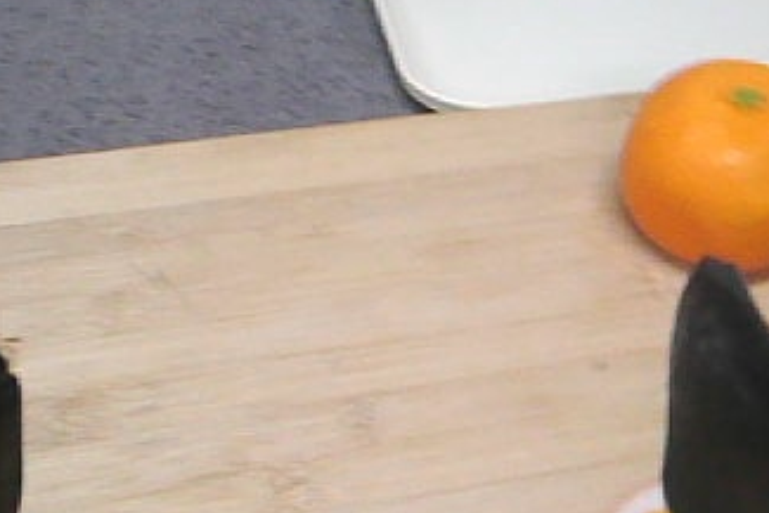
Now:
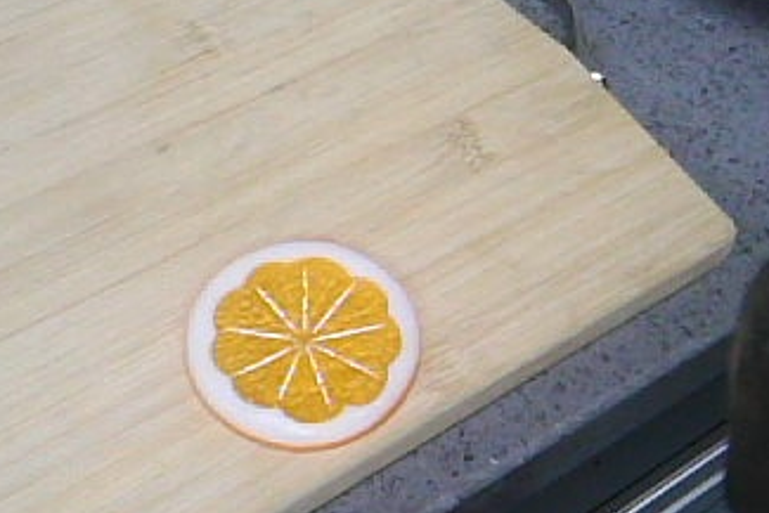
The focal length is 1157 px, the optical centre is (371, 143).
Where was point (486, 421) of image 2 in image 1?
out of view
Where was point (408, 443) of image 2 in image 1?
out of view
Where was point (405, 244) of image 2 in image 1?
out of view
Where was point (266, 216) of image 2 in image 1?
hidden
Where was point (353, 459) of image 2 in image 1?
out of view
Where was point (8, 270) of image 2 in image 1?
[451, 434]
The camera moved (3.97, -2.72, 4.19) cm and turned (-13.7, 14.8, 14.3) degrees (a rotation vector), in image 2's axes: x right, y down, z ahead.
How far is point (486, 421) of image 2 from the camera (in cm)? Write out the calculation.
Same point in image 1: out of view, so can't triangulate
Depth ≈ 29.3 cm
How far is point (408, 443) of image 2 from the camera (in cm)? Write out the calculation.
Same point in image 1: out of view, so can't triangulate
Depth ≈ 28.1 cm
